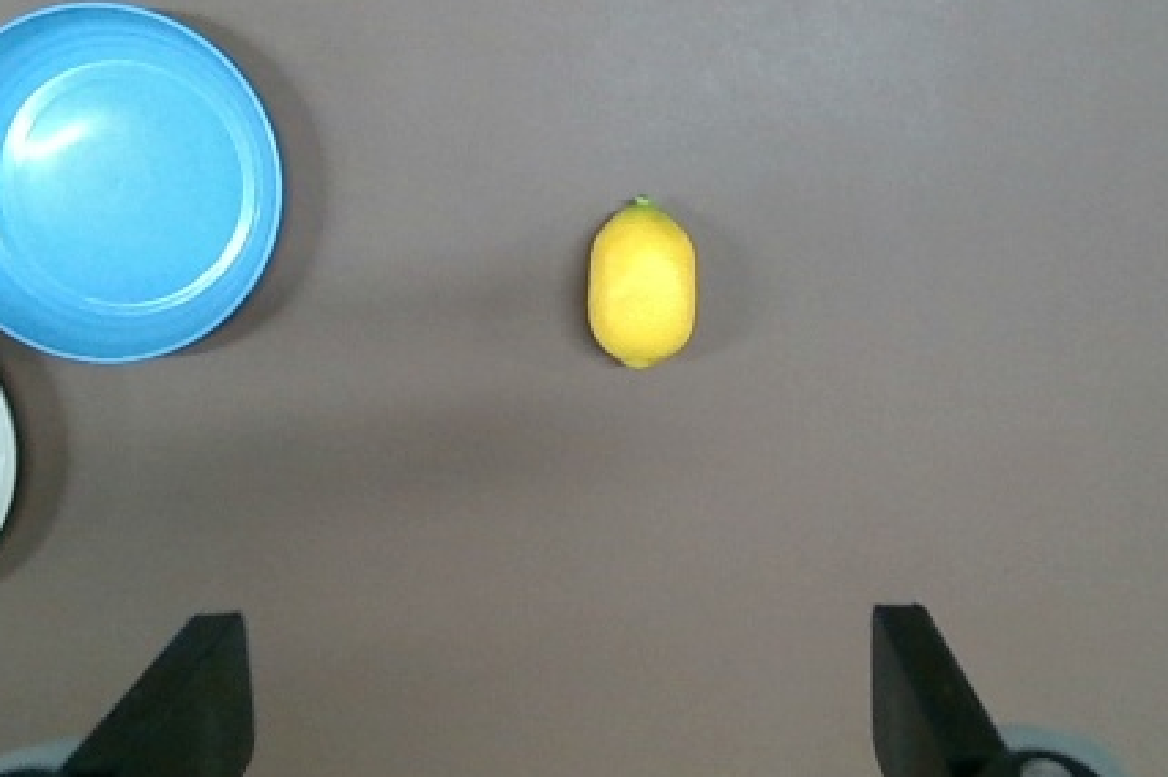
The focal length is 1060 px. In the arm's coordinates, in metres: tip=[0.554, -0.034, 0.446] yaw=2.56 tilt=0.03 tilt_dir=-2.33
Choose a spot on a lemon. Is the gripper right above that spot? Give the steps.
Lemon: pixel (641, 253)
Going straight down, the gripper lands at: (601, 285)
Error right in the picture ≈ 0.021 m
Error up in the picture ≈ 0.017 m
Picture right, in the arm's axes = (cos(yaw), sin(yaw)) = (cos(2.56), sin(2.56)) = (-0.836, 0.549)
Picture up, in the arm's axes = (-sin(yaw), cos(yaw)) = (-0.549, -0.836)
Move = error right × picture right + error up × picture up = 0.021 × (-0.836, 0.549) + 0.017 × (-0.549, -0.836) = (-0.027, -0.003) m
New position = tip + move = (0.554, -0.034) + (-0.027, -0.003) = (0.527, -0.037) m
Distance to move = √((-0.027)² + (-0.003)²) = 0.027 m
Lined up (within 0.02 m)? 0.027 ≥ 0.02, so no
